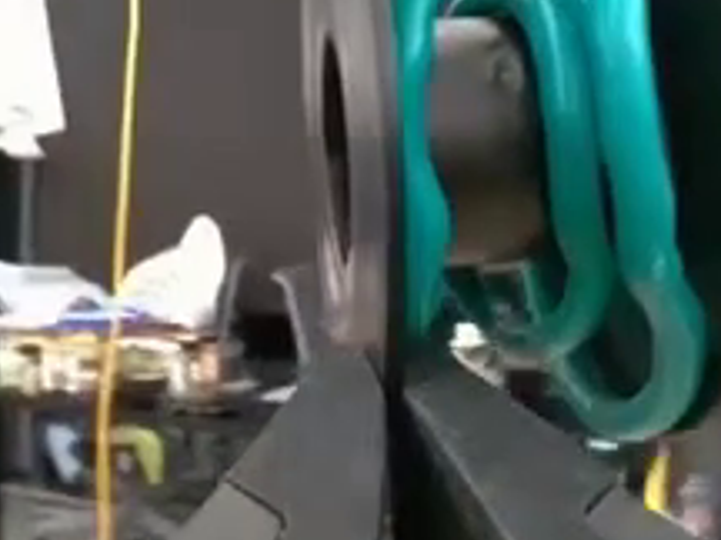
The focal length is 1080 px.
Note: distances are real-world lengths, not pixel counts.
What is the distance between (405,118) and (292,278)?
2787 millimetres

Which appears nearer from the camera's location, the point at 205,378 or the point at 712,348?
the point at 712,348

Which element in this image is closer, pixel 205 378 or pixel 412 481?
pixel 412 481

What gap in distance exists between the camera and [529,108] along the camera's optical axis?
0.392 feet

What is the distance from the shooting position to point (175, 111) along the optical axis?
373.6 centimetres

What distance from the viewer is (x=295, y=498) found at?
72mm

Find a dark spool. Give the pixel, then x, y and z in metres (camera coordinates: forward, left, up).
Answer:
(515, 105), at (0.119, -0.016, 0.018)

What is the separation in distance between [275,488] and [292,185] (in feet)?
11.647

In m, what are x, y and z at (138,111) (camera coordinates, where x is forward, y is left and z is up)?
(3.787, 0.799, 0.567)

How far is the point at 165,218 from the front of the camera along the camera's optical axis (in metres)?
3.741

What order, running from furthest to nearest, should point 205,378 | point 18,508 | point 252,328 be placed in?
point 18,508 → point 252,328 → point 205,378

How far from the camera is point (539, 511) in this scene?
0.233 feet

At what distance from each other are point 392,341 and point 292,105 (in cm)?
355.6

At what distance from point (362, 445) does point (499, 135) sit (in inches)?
1.90

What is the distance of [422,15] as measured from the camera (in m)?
0.112

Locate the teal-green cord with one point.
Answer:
(595, 151)

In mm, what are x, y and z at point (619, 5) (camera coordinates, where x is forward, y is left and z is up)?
(111, -26, 27)

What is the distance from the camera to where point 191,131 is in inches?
146.08

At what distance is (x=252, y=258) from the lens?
143.29 inches
